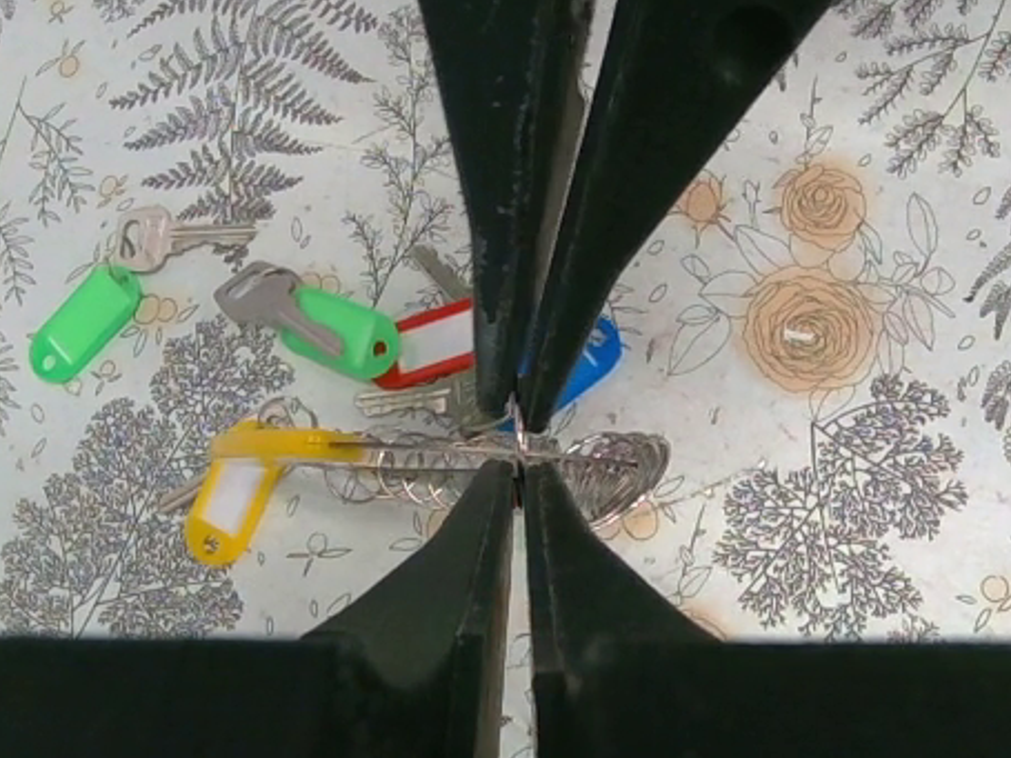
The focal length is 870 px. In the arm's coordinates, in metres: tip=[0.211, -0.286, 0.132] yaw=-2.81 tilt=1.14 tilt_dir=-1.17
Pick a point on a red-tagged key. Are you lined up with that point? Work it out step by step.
Red-tagged key: pixel (425, 347)
Where the gripper would land if lowered straight down: (578, 528)
Gap right in the image ≈ -0.049 m
Gap up in the image ≈ 0.057 m
Image right, in the arm's axes = (cos(yaw), sin(yaw)) = (cos(-2.81), sin(-2.81)) = (-0.946, -0.326)
Image up, in the arm's axes = (-sin(yaw), cos(yaw)) = (0.326, -0.946)
Move = gap right × image right + gap up × image up = -0.049 × (-0.946, -0.326) + 0.057 × (0.326, -0.946) = (0.065, -0.038) m
Target = tip + move = (0.211, -0.286) + (0.065, -0.038) = (0.276, -0.324) m
Distance to move = √(0.065² + (-0.038)²) = 0.075 m
Lined up (within 0.02 m)? 0.075 ≥ 0.02, so no
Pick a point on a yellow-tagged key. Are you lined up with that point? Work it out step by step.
Yellow-tagged key: pixel (241, 485)
Where the gripper would land if lowered straight down: (578, 528)
Gap right in the image ≈ -0.109 m
Gap up in the image ≈ 0.013 m
Image right, in the arm's axes = (cos(yaw), sin(yaw)) = (cos(-2.81), sin(-2.81)) = (-0.946, -0.326)
Image up, in the arm's axes = (-sin(yaw), cos(yaw)) = (0.326, -0.946)
Move = gap right × image right + gap up × image up = -0.109 × (-0.946, -0.326) + 0.013 × (0.326, -0.946) = (0.107, 0.023) m
Target = tip + move = (0.211, -0.286) + (0.107, 0.023) = (0.318, -0.263) m
Distance to move = √(0.107² + 0.023²) = 0.109 m
Lined up (within 0.02 m)? 0.109 ≥ 0.02, so no
